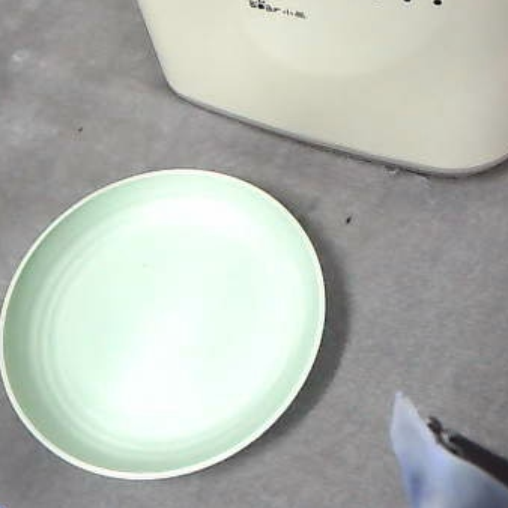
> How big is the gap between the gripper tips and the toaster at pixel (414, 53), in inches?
About 10.6 in from the toaster at pixel (414, 53).
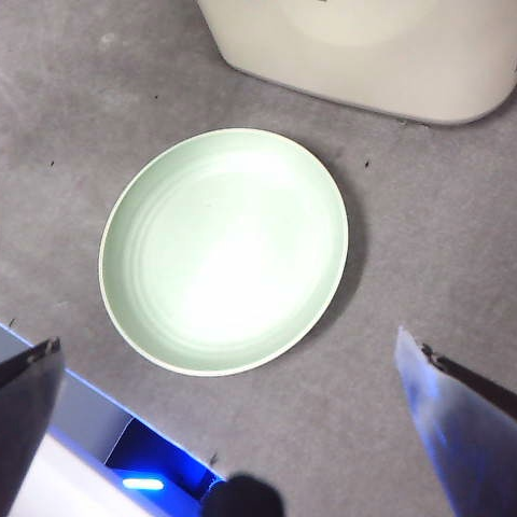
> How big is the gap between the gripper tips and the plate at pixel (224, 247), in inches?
About 9.9 in from the plate at pixel (224, 247).
